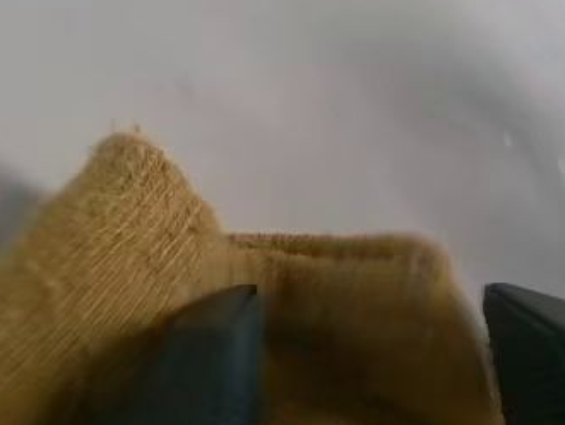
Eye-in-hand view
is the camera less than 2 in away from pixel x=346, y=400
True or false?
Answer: False
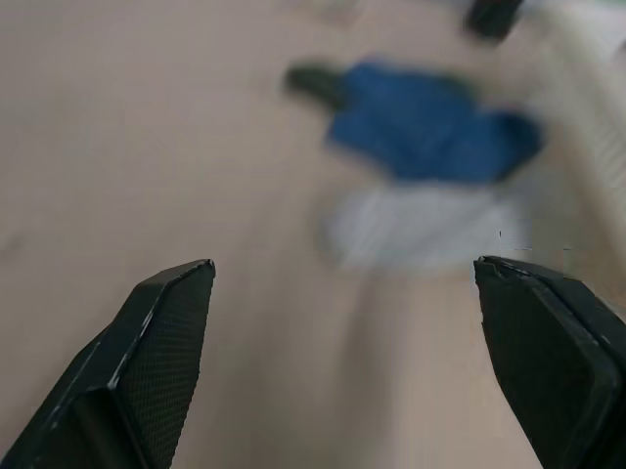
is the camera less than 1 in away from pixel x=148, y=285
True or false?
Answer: False
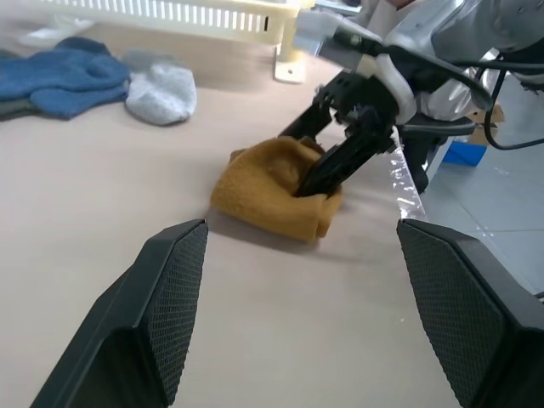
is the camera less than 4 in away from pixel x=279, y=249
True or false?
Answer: False
